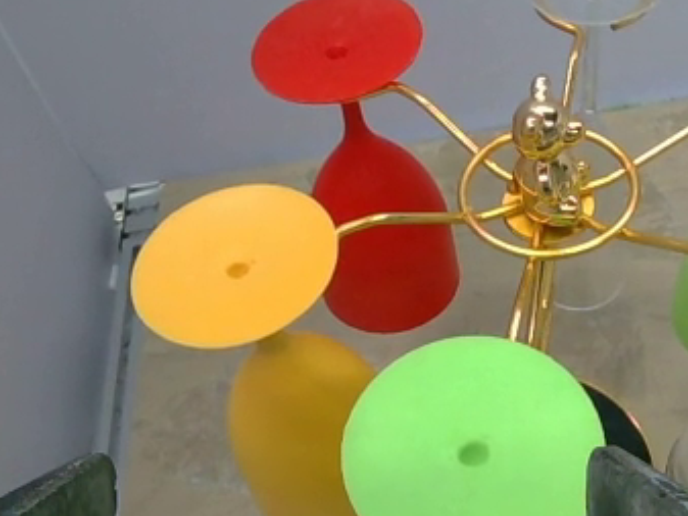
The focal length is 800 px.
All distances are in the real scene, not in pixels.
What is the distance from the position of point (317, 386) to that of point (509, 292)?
1.092 ft

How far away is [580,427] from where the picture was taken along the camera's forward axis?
22.1 cm

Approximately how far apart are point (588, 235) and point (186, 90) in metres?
0.503

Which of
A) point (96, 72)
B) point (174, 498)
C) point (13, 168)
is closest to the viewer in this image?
point (174, 498)

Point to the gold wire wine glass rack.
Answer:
(546,180)

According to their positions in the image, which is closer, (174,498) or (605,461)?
(605,461)

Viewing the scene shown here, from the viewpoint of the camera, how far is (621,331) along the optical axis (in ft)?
1.917

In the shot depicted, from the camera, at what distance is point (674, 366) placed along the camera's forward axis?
55.8cm

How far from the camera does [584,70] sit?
0.336 m

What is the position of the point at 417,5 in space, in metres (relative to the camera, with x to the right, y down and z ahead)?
(0.062, -0.207, 0.672)

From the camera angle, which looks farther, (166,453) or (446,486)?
(166,453)

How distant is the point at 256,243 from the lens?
0.954 ft

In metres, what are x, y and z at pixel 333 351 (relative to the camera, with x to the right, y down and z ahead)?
(-0.004, 0.041, 0.340)

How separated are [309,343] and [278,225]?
6.3cm

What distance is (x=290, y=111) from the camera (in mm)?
744

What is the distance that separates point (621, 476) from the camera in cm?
12.3

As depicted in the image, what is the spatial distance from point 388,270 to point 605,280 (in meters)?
0.271

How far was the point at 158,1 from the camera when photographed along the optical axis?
66.0 centimetres
